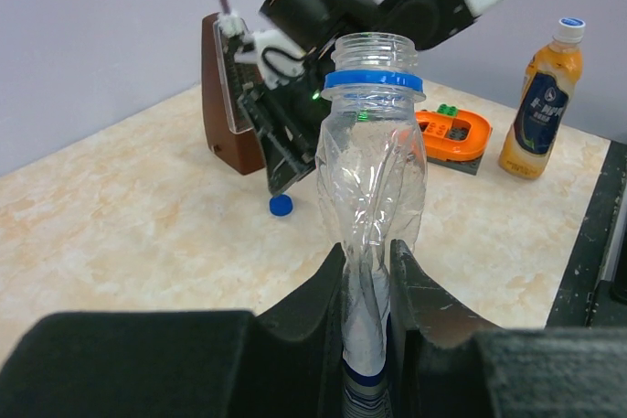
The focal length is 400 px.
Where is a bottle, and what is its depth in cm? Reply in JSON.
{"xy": [554, 69], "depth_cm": 47.9}
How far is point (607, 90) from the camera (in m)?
0.694
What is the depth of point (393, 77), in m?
0.114
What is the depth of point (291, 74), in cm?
38.7
